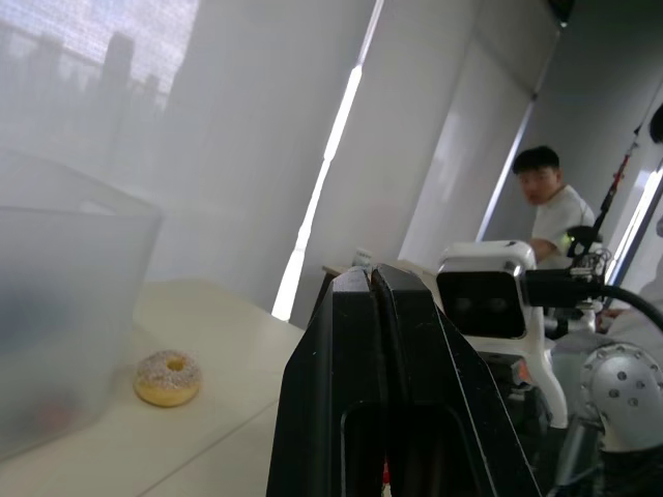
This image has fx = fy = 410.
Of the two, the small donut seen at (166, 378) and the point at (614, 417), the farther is the small donut seen at (166, 378).
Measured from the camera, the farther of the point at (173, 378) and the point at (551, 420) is the point at (173, 378).
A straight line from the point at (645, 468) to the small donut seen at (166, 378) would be 44.4 centimetres long.
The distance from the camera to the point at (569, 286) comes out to 20.4 centimetres.
